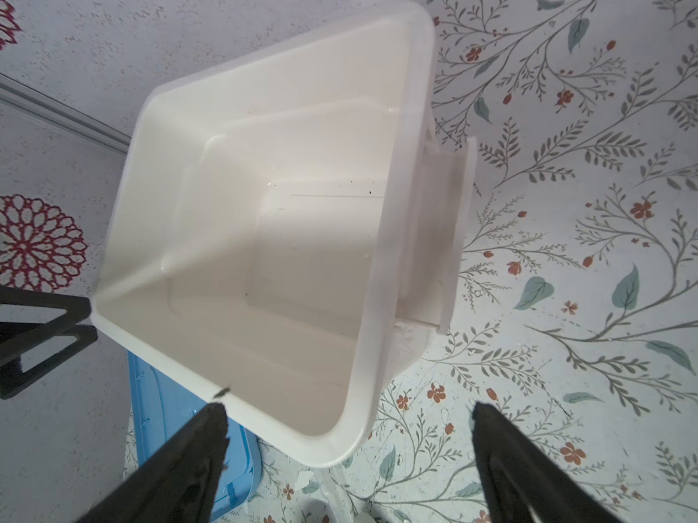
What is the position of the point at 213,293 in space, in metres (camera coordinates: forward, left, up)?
(0.386, 0.177, -0.039)

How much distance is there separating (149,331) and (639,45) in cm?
48.2

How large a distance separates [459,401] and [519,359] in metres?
0.06

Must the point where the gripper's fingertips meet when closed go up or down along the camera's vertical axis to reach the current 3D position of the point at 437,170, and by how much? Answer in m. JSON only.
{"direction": "up", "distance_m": 0.097}

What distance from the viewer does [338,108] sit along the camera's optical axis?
0.24m

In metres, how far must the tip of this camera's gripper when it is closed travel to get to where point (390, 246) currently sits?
0.07

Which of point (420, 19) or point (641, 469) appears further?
point (641, 469)

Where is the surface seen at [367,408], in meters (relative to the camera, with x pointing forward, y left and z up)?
(0.133, -0.008, -0.061)

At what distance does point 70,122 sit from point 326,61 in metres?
0.65

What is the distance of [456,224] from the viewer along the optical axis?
0.479ft

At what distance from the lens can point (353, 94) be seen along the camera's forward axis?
225 mm

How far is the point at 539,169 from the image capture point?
26.5 cm

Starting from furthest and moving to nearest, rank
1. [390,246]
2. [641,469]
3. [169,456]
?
[641,469], [390,246], [169,456]

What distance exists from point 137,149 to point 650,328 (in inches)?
18.87

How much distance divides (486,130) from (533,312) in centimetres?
17.3

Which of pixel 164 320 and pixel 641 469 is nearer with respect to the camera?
pixel 641 469

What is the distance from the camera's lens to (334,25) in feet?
0.60

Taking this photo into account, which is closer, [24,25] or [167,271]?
[167,271]

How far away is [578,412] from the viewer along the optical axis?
0.23 metres

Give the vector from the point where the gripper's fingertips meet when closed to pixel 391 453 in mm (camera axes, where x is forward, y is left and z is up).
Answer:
(196, -43, -128)

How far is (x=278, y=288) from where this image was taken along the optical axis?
0.40m

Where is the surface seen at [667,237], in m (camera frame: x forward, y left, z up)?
(0.216, -0.236, 0.017)

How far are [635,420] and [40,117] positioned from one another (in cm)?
90.8

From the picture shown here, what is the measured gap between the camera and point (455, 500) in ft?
0.84

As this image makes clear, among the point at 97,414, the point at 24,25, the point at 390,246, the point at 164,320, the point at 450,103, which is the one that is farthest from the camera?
the point at 97,414

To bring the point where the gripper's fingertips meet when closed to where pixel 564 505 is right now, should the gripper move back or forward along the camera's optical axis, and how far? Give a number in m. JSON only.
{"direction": "back", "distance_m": 0.037}

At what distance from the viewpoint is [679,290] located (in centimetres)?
20.9
